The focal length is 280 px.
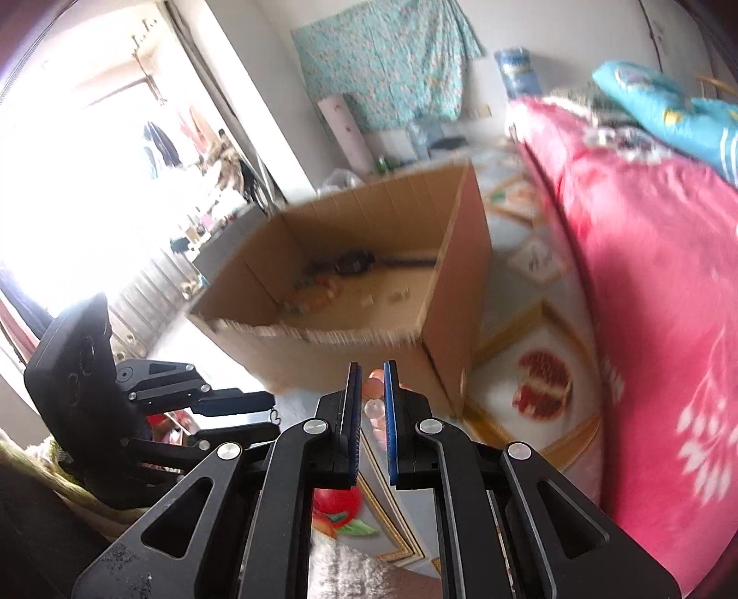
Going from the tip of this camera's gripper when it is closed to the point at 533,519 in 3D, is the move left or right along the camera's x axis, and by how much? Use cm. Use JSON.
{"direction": "right", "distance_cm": 3.4}

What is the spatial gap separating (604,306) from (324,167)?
2134 millimetres

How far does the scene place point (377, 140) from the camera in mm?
2026

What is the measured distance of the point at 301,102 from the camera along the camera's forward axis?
5.677 ft

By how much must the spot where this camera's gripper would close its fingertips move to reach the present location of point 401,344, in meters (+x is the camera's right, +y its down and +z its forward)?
(0.011, -0.016, 0.012)

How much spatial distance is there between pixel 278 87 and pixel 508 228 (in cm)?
208.1

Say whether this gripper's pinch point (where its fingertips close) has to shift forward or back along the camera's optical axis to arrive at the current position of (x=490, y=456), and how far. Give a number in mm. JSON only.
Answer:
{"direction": "back", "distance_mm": 57}

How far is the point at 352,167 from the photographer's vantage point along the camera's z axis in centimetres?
205.8

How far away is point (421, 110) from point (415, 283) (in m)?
2.041

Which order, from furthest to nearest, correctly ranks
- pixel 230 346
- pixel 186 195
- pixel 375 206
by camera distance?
1. pixel 186 195
2. pixel 375 206
3. pixel 230 346

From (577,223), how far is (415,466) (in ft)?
1.220

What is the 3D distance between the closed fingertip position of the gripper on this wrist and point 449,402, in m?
0.077

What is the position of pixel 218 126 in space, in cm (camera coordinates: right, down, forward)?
(-132.9, -147.1, 174.4)

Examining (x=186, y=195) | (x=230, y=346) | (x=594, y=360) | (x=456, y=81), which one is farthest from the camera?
(x=186, y=195)

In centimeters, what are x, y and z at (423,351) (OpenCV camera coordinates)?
(2.3, 2.5, 14.2)

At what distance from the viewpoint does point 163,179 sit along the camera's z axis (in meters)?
1.797

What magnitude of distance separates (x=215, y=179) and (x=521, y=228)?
2238mm

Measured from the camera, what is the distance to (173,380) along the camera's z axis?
0.173m

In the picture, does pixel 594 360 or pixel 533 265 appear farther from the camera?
pixel 533 265

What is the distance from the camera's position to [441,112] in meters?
1.730

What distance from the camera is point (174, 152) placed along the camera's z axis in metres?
1.592

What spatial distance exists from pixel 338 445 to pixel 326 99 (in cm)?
226.6

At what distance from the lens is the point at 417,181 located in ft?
0.970

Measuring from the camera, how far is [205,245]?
143.8 cm

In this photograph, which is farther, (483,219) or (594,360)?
(483,219)

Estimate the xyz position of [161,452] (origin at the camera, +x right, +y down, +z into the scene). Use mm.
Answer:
(-135, 93, 119)

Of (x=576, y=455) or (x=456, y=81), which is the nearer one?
(x=576, y=455)
